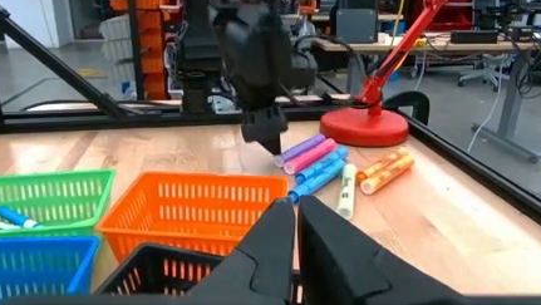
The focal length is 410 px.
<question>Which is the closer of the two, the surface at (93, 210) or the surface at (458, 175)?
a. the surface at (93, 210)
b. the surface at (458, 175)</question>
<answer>a.</answer>
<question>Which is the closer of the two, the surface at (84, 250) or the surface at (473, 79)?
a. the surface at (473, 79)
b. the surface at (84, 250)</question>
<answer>b.</answer>
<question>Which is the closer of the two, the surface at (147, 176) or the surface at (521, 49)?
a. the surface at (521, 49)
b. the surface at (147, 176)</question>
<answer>b.</answer>
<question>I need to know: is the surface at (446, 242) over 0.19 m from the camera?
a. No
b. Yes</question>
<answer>b.</answer>
